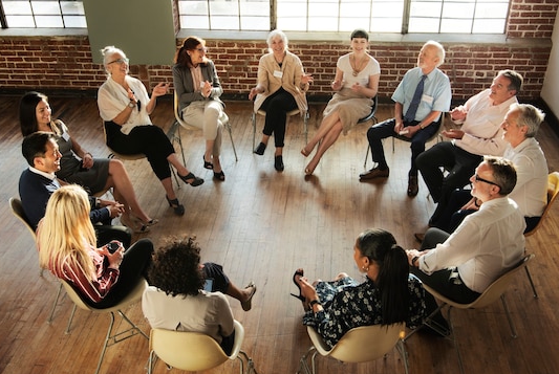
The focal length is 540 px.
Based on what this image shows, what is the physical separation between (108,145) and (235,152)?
1453mm

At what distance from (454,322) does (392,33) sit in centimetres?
428

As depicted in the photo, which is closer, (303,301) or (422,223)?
(303,301)

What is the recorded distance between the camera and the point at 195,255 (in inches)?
107

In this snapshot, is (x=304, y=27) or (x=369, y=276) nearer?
(x=369, y=276)

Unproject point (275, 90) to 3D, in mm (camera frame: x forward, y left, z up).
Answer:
(5576, 42, 996)

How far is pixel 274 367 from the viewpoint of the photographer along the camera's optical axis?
338 centimetres

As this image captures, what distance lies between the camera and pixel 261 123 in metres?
6.58

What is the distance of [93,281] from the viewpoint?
3.08m

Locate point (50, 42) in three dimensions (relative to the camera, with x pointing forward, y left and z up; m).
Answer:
(7.03, 2.95, 1.87)

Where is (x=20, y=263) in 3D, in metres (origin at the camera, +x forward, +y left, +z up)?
(4.29, 2.03, -0.60)

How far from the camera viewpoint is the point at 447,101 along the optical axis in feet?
16.1

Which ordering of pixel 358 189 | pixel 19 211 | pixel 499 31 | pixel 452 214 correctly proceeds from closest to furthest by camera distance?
pixel 19 211 → pixel 452 214 → pixel 358 189 → pixel 499 31

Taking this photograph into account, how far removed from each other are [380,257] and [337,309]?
1.28 feet

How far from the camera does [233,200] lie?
502 cm

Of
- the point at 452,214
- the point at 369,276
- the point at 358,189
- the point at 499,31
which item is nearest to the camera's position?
the point at 369,276

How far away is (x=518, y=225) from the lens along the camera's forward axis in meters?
3.04

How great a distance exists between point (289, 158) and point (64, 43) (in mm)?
3514

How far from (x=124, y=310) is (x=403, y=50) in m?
4.64

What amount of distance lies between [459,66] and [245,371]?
16.1ft

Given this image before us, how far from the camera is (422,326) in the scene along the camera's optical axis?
3508 mm

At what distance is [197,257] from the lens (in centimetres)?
272
